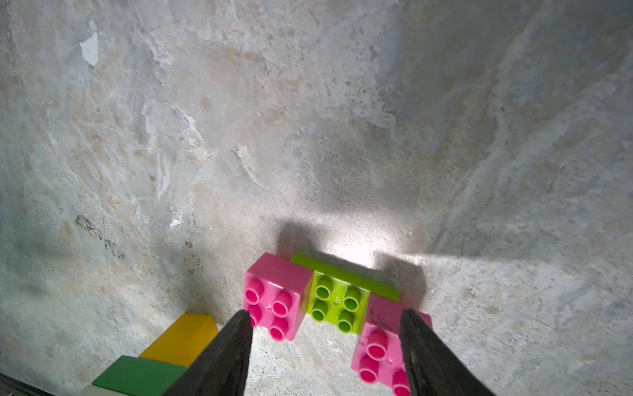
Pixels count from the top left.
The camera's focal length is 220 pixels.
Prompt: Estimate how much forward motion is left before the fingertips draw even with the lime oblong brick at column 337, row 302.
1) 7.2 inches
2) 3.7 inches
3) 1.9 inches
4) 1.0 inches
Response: 4) 1.0 inches

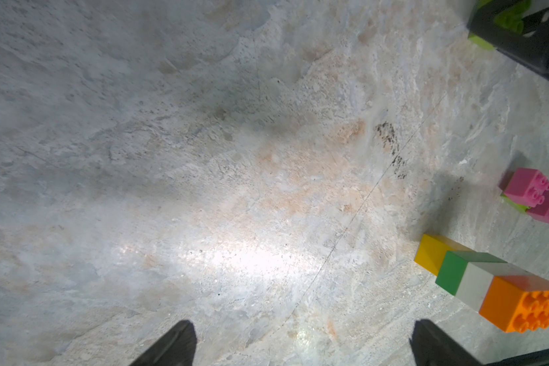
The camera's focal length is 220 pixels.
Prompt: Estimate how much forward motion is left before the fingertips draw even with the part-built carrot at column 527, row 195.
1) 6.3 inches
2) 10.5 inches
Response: 1) 6.3 inches

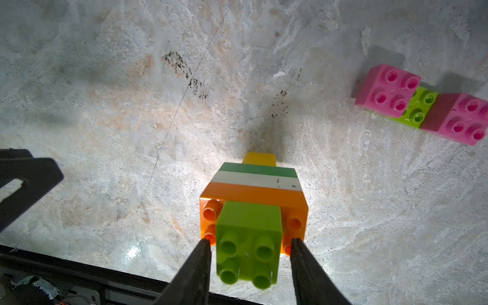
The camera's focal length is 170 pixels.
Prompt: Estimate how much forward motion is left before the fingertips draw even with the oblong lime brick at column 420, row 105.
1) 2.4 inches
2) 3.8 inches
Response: 2) 3.8 inches

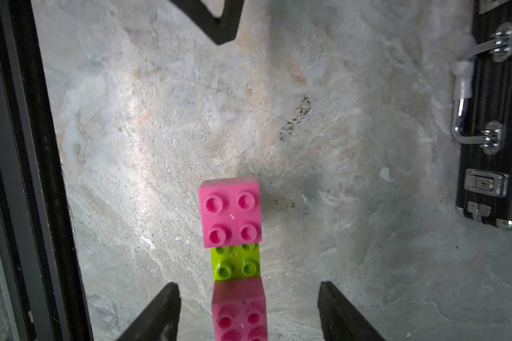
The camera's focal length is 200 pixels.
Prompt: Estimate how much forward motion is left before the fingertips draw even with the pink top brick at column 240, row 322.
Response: 0.3 inches

